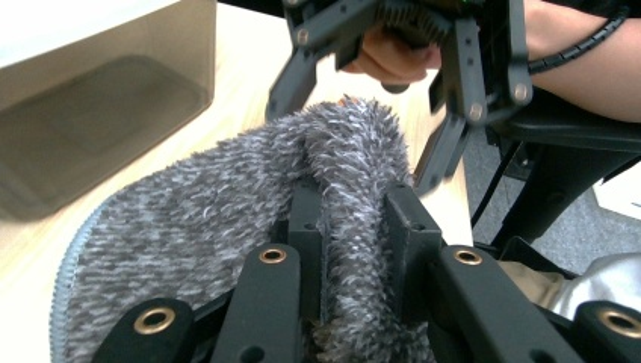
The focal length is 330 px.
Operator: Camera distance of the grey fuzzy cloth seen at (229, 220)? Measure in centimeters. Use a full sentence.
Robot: From the look of it, the grey fuzzy cloth seen at (229, 220) is 10.4 cm from the camera.
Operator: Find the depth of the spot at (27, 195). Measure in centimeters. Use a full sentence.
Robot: From the look of it, the spot at (27, 195) is 20.8 cm from the camera.
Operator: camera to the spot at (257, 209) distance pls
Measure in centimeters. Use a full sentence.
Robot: The photo places the spot at (257, 209) at a depth of 10.3 cm.
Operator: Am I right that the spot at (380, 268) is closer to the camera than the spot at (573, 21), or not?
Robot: yes
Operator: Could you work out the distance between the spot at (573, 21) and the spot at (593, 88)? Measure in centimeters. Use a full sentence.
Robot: The distance from the spot at (573, 21) to the spot at (593, 88) is 7.2 cm.
